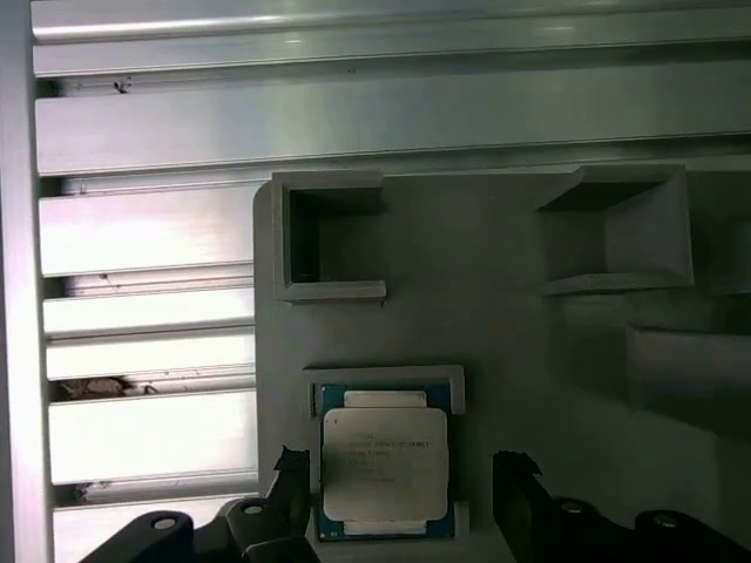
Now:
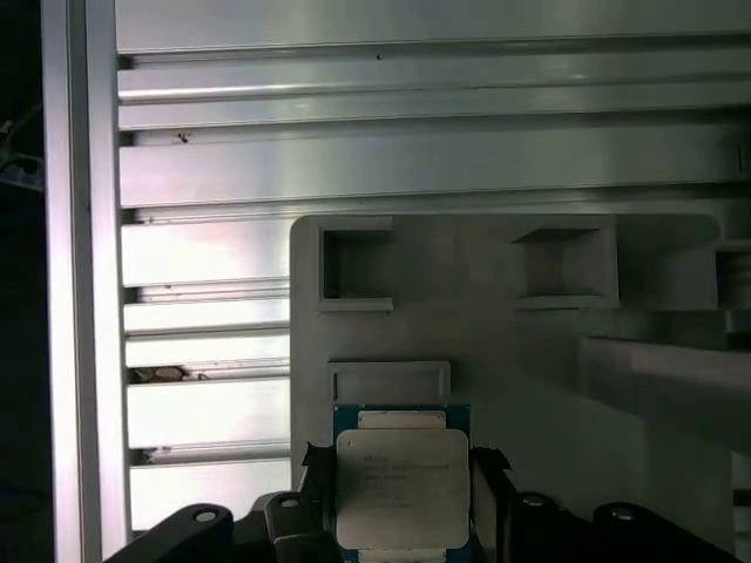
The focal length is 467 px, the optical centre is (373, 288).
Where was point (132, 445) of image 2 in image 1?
[55, 479]
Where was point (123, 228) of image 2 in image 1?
[41, 201]
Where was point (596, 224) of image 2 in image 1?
[660, 175]
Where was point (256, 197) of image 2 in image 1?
[216, 160]
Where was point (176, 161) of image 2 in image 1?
[110, 115]
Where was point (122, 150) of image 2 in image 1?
[39, 103]
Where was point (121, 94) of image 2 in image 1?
[36, 31]
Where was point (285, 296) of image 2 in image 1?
[252, 284]
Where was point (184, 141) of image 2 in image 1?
[122, 91]
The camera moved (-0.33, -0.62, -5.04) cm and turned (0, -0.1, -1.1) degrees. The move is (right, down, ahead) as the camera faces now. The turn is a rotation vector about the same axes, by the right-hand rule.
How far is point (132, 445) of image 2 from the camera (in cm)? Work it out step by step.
Match in image 1: (55, 479)
Lens distortion: small
With the camera's turn undone = (55, 479) rotated by (0, 0.1, 1.1) degrees = (53, 473)
Disparity in x = 53 - 132 = -79 px
Pixels from centre = 53 - 373 = -320 px
Depth = (focal length × move right - pixels from centre × move ahead) / disparity = (467 × (-0.33) - (-320) × (-5.04)) / (-79) = (-154.11 - 1612.8) / (-79) = -1766.91 / (-79) = 22.4 cm
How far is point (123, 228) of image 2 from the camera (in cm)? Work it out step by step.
Match in image 1: (41, 201)
Lens distortion: small
With the camera's turn undone = (41, 201) rotated by (0, 0.1, 1.1) degrees = (44, 195)
Disparity in x = 44 - 123 = -79 px
Pixels from centre = 44 - 373 = -329 px
Depth = (focal length × move right - pixels from centre × move ahead) / disparity = (467 × (-0.33) - (-329) × (-5.04)) / (-79) = (-154.11 - 1658.16) / (-79) = -1812.27 / (-79) = 22.9 cm
